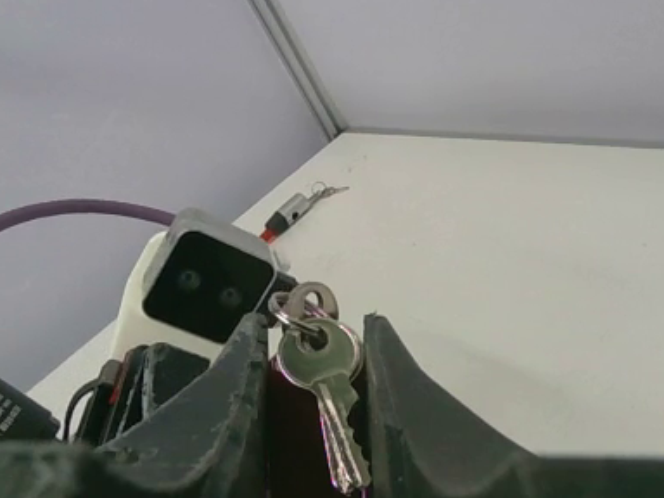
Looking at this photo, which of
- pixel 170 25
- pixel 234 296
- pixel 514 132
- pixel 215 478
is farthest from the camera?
pixel 170 25

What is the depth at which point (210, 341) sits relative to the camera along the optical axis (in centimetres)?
27.0

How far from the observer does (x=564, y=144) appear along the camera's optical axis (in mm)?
717

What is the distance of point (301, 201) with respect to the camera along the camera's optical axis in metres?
0.845

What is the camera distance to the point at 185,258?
0.253 m

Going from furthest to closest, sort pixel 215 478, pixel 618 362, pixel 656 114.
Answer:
pixel 656 114, pixel 618 362, pixel 215 478

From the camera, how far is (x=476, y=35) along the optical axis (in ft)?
2.354

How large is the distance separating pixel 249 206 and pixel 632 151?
576mm

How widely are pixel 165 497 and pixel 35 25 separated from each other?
35.84 inches

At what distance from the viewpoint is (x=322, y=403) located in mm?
121

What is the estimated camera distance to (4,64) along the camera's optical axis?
0.817m

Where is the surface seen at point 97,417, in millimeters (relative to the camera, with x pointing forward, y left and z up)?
(228, 80, -57)

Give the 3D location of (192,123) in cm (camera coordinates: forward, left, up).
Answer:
(95.6, 19.8, 17.8)

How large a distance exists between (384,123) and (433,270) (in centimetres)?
40.3

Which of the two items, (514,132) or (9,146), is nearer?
(514,132)

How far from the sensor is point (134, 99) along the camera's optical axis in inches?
35.74

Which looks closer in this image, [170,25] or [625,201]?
[625,201]

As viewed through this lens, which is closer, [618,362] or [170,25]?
[618,362]

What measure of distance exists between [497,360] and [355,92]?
57.7cm

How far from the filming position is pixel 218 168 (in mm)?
989

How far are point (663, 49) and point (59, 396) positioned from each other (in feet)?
2.338

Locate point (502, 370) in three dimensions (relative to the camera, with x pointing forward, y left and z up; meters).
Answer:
(0.473, -0.119, -0.086)
